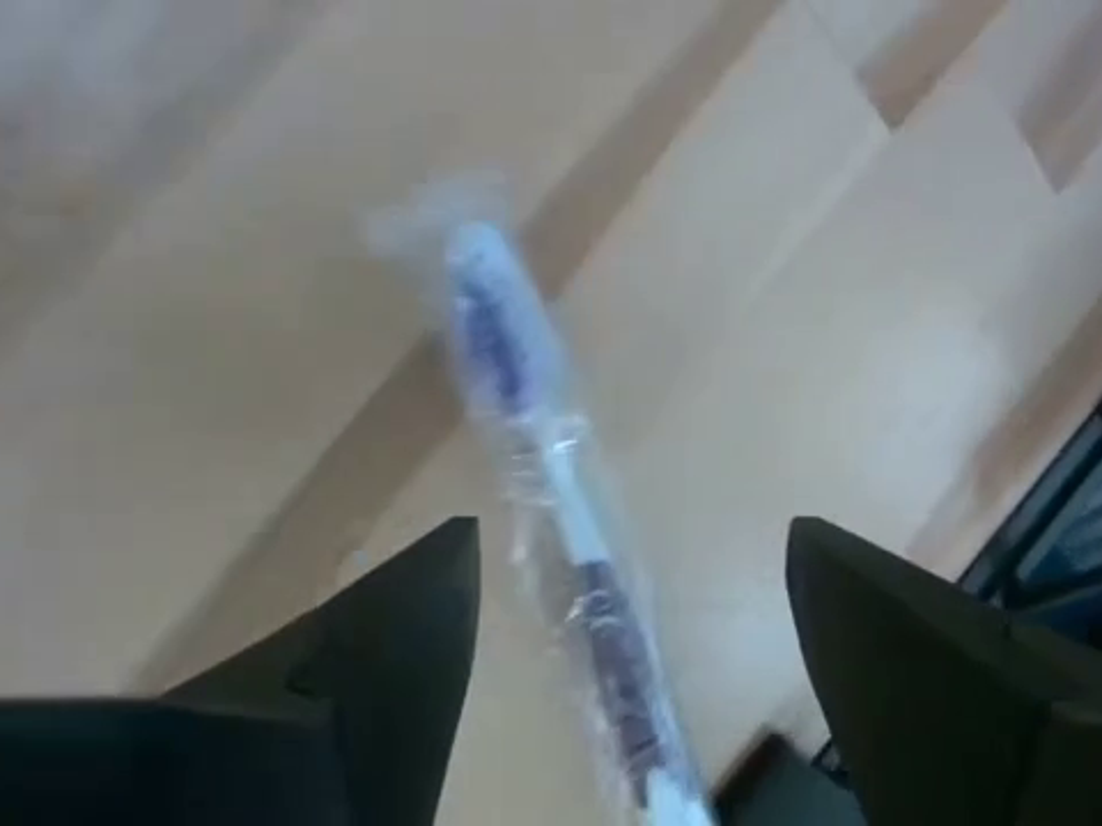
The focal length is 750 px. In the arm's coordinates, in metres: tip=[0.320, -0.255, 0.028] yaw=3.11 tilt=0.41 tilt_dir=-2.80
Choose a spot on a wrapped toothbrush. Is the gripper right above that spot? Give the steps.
Wrapped toothbrush: pixel (540, 492)
Going straight down, the gripper lands at: (559, 483)
Offset right in the image ≈ -0.004 m
Offset up in the image ≈ -0.001 m
Image right, in the arm's axes = (cos(yaw), sin(yaw)) = (cos(3.11), sin(3.11)) = (-1.000, 0.032)
Image up, in the arm's axes = (-sin(yaw), cos(yaw)) = (-0.032, -1.000)
Move = offset right * image right + offset up * image up = -0.004 * (-1.000, 0.032) + (-0.001) * (-0.032, -1.000) = (0.004, 0.001) m
New position = tip + move = (0.320, -0.255) + (0.004, 0.001) = (0.324, -0.254) m
Length of the move = sqrt(0.004^2 + 0.001^2) = 0.004 m
Lined up (within 0.02 m)? 0.004 < 0.02, so yes
